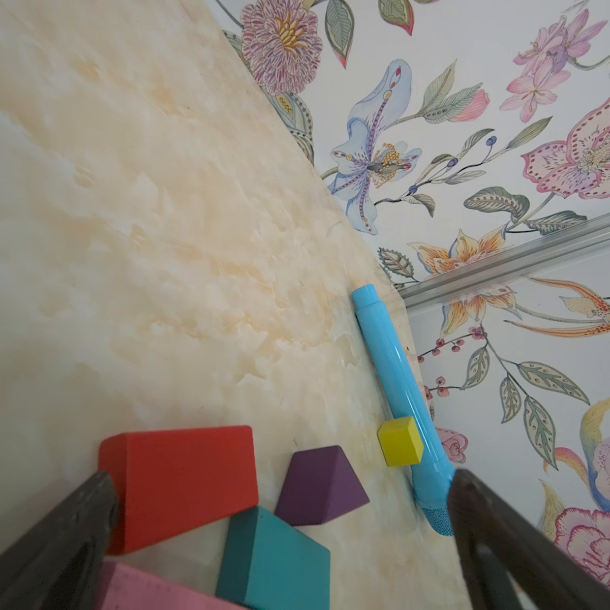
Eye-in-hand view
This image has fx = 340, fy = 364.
Operator: Along the gripper's pointing direction, how far is the fingertip plane from the small yellow block? In cm, please.
Robot: 15.6cm
Operator: How far away along the pointing direction is the light-blue toy microphone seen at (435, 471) from the gripper fingertips? In cm, please.
Robot: 15.3cm
Operator: how far sideways is the small yellow block from the tool tip
In cm, please.
Robot: 10.1cm to the right
Operator: Give the lateral move that would center the gripper on the light-blue toy microphone. In cm, please.
Robot: 14.2cm to the right
